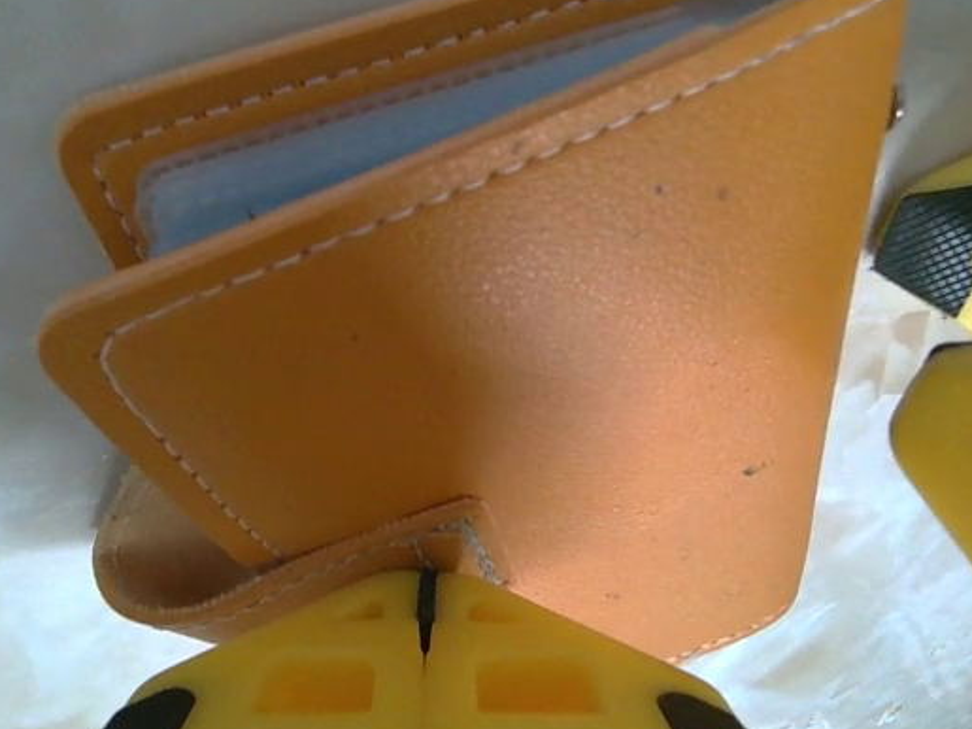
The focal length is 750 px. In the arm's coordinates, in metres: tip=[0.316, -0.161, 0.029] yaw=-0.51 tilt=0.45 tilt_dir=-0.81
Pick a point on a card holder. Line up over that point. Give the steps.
Card holder: at (546, 297)
Where the gripper would land: (375, 517)
Offset right in the image ~ 0.010 m
Offset up in the image ~ 0.046 m
Image right, in the arm's axes = (cos(yaw), sin(yaw)) = (cos(-0.51), sin(-0.51)) = (0.873, -0.488)
Image up, in the arm's axes = (-sin(yaw), cos(yaw)) = (0.488, 0.873)
Move = offset right * image right + offset up * image up = 0.010 * (0.873, -0.488) + 0.046 * (0.488, 0.873) = (0.031, 0.035) m
Goal = tip + move = (0.316, -0.161) + (0.031, 0.035) = (0.347, -0.126) m
Length of the move = sqrt(0.031**2 + 0.035**2) = 0.047 m
Lined up already (within 0.02 m)? 0.047 >= 0.02, so no
